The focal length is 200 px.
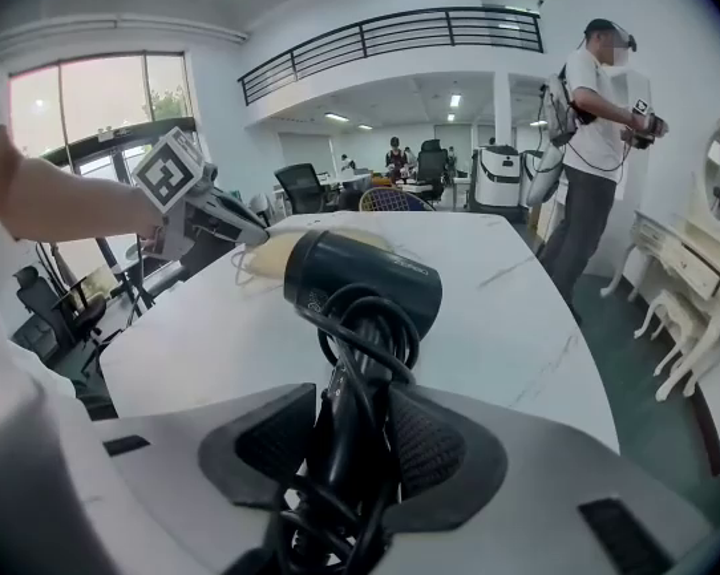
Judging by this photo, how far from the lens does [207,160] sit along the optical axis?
3.24m

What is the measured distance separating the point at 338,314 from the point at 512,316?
211 millimetres

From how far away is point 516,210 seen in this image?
7.877 ft

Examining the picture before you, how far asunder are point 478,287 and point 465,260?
7.6 cm

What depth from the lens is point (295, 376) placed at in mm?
182

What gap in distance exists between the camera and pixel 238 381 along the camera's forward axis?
0.18m

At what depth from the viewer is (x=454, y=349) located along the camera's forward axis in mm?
186

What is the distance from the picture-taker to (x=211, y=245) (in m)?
1.18

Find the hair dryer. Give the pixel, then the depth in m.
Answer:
[365,279], 0.135 m

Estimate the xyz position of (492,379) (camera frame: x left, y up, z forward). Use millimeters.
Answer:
(-119, -82, 154)

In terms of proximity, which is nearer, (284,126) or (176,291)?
(176,291)

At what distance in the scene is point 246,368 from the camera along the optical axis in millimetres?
192

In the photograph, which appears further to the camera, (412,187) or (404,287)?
(412,187)

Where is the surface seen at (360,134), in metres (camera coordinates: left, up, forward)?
(-0.050, 5.088, 5.739)

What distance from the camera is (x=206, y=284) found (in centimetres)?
36.3

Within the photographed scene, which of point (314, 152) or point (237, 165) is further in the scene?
point (314, 152)

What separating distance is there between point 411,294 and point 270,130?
655.6cm

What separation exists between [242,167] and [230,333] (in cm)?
544.4
